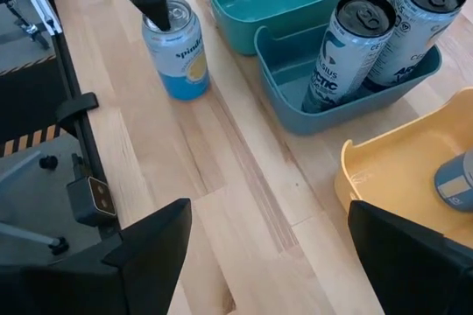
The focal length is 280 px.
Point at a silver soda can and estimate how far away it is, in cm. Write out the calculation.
Location: (363, 17)
Edge pixels: (321, 47), (372, 65)
Size in pixels = √((372 − 321)² + (65 − 47)²) = 54 px
True size ≈ 5.3 cm
Distance = focal length × true size / size in pixels = 280 × 5.3 / 54 = 27.5 cm
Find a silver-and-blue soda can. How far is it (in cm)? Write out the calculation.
Location: (176, 46)
Edge pixels: (153, 60), (202, 41)
Size in pixels = √((202 − 153)² + (60 − 41)²) = 53 px
True size ≈ 6.1 cm
Distance = focal length × true size / size in pixels = 280 × 6.1 / 53 = 32.2 cm
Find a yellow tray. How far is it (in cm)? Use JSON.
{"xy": [390, 165], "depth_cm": 36.3}
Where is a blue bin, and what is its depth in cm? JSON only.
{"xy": [287, 53], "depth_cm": 40.9}
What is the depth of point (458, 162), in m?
0.311
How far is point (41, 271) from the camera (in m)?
0.038
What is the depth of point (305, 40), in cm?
40.0
